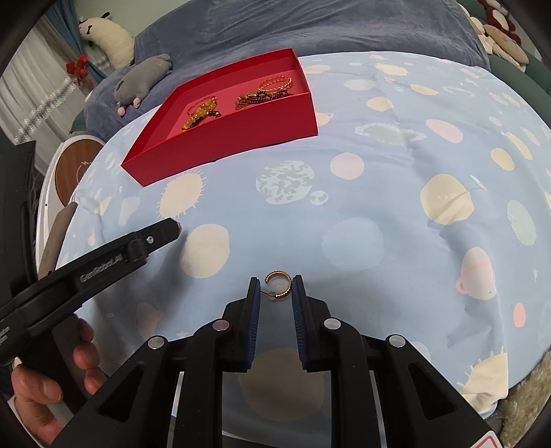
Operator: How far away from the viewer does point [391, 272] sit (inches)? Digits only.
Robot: 4.7
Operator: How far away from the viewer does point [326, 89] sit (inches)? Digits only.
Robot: 9.8
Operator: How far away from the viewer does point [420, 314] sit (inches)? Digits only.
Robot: 3.9
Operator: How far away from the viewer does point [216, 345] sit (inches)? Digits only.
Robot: 2.6
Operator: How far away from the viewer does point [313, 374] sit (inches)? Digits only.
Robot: 4.1
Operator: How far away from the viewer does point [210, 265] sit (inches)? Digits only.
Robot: 6.3
